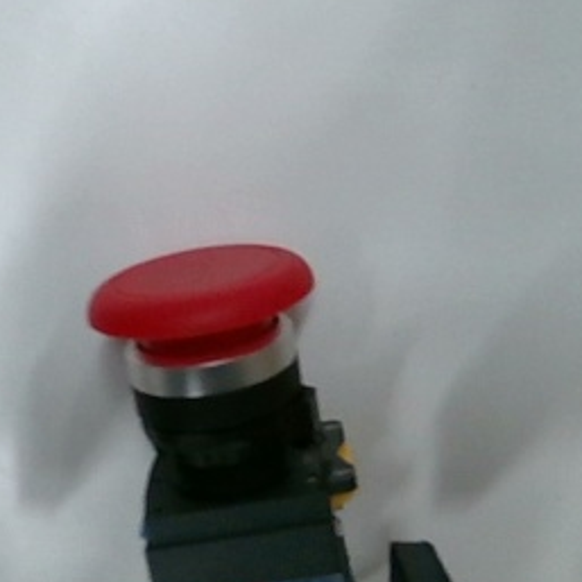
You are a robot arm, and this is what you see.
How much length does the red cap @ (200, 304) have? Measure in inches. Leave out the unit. 2.3
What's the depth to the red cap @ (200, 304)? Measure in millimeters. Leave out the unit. 212
